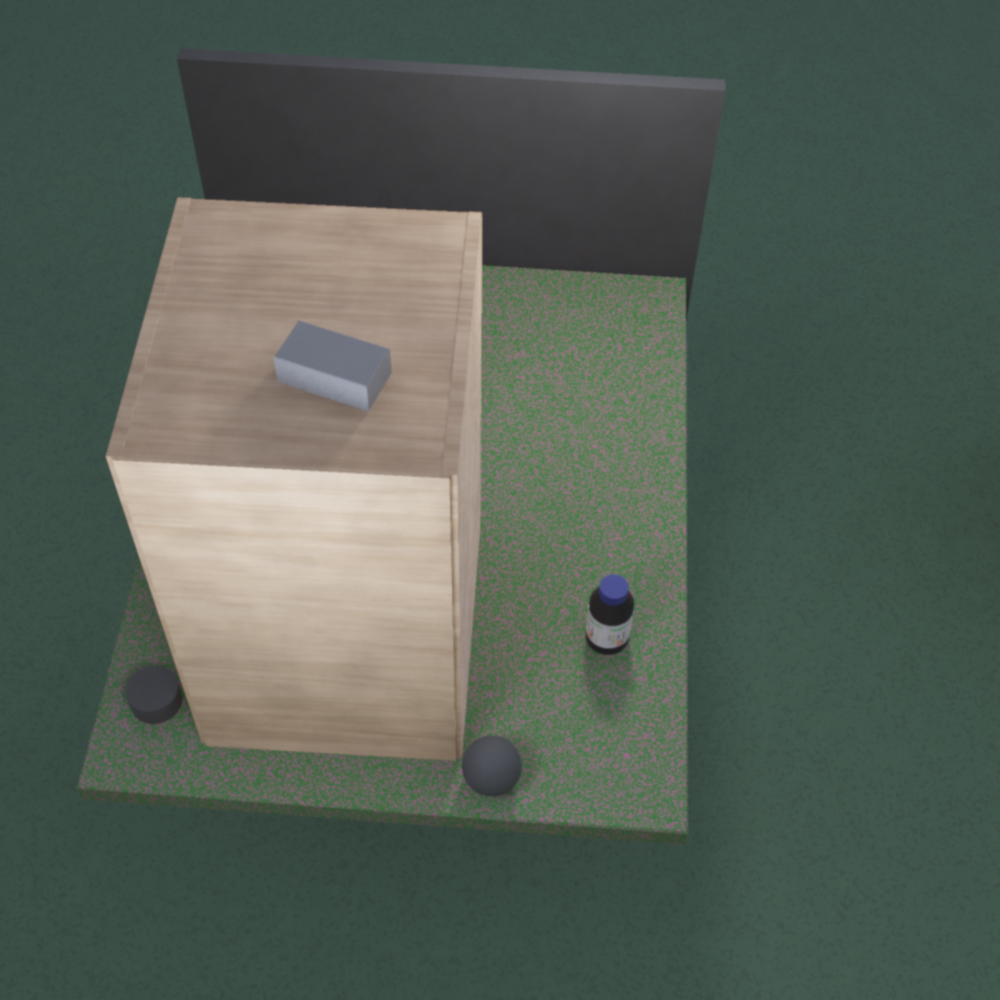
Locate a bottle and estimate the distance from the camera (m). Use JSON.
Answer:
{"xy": [610, 616], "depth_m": 1.504}

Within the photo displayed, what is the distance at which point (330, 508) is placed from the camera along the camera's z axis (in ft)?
3.736

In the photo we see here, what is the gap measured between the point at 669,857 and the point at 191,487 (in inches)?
57.84

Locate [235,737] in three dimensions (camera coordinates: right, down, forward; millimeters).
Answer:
(-270, 242, 1472)

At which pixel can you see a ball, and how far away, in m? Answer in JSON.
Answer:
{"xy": [491, 765], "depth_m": 1.420}

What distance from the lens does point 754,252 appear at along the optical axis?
10.513 feet

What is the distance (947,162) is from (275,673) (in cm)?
257.8

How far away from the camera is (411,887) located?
2.329 meters

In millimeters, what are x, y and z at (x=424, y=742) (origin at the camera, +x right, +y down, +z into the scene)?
(-76, 245, 1457)

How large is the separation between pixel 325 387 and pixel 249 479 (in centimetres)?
9.4

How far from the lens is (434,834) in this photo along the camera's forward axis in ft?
7.819

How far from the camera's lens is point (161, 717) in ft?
4.913

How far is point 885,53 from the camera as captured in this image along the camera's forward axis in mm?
3634

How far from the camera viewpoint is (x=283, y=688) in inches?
54.42

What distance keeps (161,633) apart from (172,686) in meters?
0.090

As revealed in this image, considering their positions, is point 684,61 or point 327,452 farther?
point 684,61

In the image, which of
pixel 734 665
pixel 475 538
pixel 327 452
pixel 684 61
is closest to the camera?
pixel 327 452

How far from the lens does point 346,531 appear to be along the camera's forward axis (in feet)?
3.816

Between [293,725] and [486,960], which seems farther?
[486,960]
